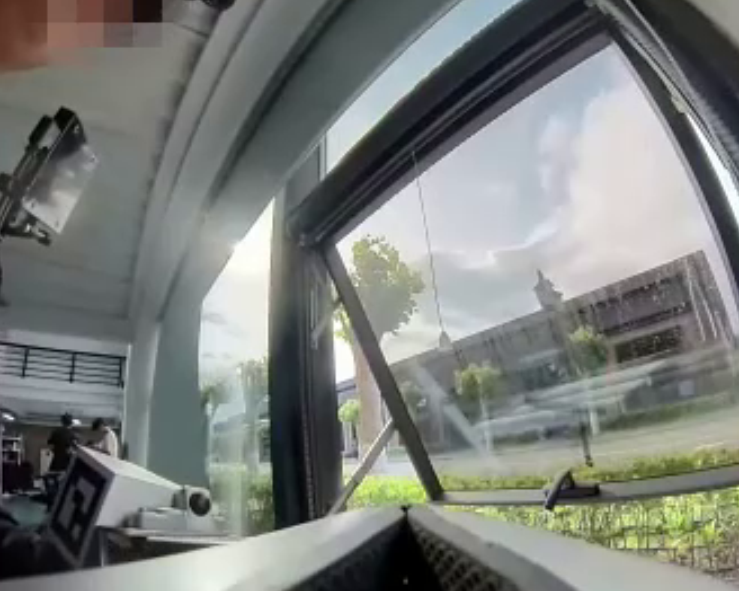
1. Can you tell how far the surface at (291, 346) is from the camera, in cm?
About 79.4 cm from the camera.
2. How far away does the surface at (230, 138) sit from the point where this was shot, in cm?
The camera is 146.0 cm from the surface at (230, 138).
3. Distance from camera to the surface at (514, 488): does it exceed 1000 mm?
no
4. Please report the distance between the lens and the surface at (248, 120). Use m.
Maybe 1.377 m.
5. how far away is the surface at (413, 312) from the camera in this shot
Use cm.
I'd estimate 75.0 cm.
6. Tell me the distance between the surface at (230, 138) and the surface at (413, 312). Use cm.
About 125.5 cm.
